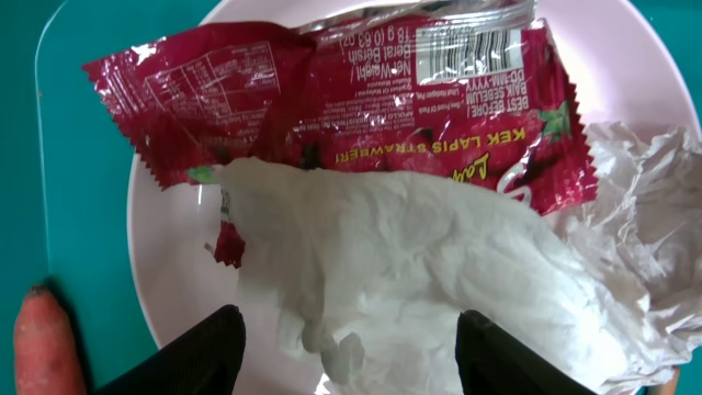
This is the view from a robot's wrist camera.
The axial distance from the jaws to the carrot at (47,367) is 1 centimetre.
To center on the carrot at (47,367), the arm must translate left.
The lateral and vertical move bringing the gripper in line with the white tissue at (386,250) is 1 centimetre right and 2 centimetres up.
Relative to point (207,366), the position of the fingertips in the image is higher.
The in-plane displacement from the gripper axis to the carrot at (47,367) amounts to 10 centimetres left and 3 centimetres down.
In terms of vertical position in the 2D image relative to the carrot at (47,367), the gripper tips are further up.
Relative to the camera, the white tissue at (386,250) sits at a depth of 9 centimetres.
